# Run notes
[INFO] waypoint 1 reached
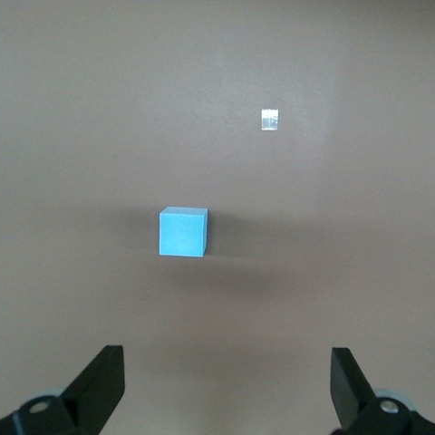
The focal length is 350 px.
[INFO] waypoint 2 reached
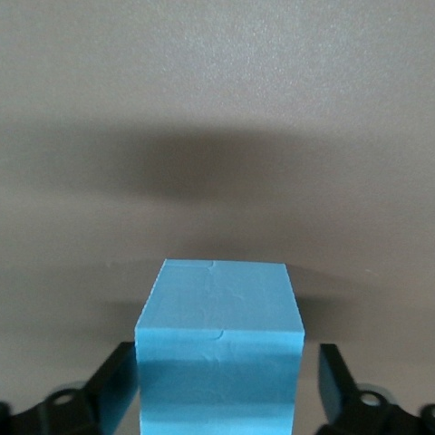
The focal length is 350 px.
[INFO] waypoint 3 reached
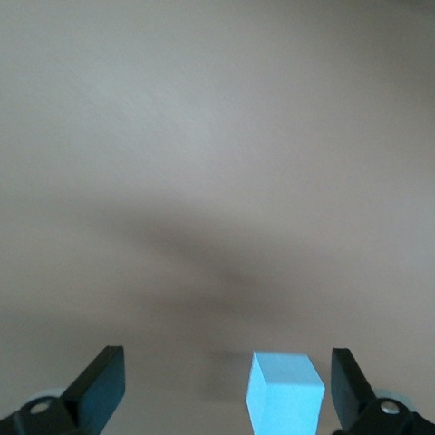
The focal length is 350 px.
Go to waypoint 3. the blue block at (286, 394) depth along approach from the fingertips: 8.0 cm
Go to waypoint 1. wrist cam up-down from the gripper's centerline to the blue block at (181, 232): Up by 1.8 cm
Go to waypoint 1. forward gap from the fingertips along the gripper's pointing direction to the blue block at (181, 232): 32.8 cm
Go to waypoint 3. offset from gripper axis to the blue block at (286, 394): Right by 3.5 cm, down by 6.9 cm
